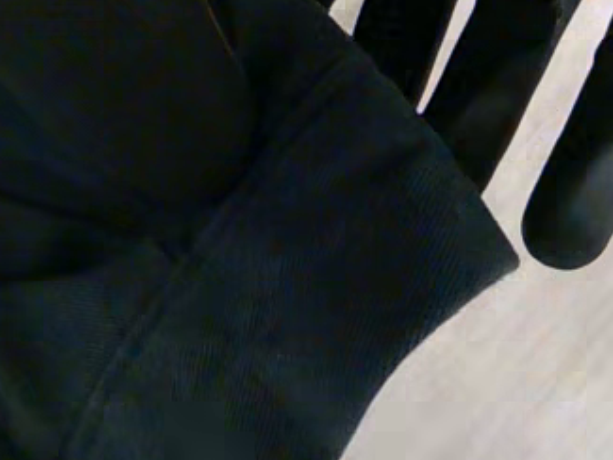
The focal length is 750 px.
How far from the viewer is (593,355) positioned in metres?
0.405

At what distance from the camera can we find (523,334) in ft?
1.375

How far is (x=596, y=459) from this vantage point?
1.298 ft

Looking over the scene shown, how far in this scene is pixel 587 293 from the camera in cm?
41.2

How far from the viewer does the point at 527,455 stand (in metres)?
0.407

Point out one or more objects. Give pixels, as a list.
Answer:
- garment (27, 423)

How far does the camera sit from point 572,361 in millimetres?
408

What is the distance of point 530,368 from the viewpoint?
0.414 meters
